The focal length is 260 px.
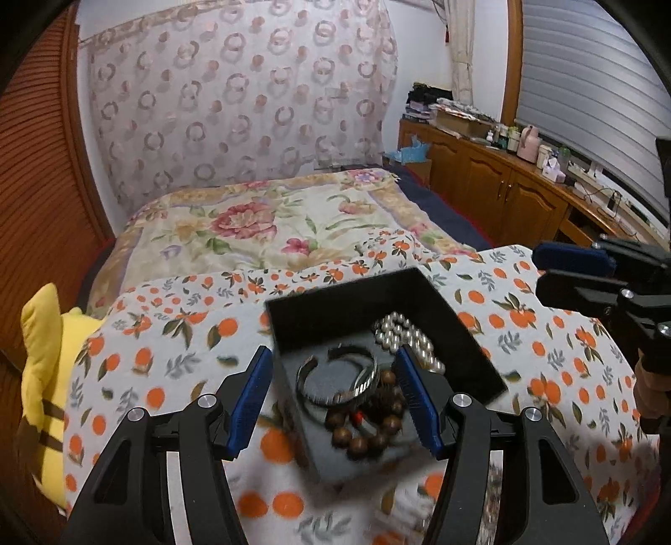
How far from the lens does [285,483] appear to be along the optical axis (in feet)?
0.442

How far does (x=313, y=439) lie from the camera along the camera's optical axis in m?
0.159

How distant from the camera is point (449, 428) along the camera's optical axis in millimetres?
66

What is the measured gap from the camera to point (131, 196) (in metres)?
1.432

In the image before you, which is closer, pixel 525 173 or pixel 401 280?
pixel 401 280

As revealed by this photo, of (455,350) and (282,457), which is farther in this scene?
(455,350)

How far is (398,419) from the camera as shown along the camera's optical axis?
0.157 meters

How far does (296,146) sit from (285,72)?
0.600 m

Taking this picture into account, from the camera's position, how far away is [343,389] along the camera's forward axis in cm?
18.8

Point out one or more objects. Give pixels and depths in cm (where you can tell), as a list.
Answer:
- black box (420, 289): 20.8 cm
- silver bangle (364, 384)
- orange-print cloth (167, 334): 21.6 cm

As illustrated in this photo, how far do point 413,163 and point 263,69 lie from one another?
125.9 centimetres

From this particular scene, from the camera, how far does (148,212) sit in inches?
35.28

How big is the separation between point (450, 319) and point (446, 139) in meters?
1.768

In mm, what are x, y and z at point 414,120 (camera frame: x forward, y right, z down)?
(1729, 647, -1351)

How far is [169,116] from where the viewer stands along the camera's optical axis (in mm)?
1204

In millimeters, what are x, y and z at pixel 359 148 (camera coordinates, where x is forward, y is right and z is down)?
(1844, 189, -1089)

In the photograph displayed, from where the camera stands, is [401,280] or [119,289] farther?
[119,289]

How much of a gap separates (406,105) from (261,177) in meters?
1.362
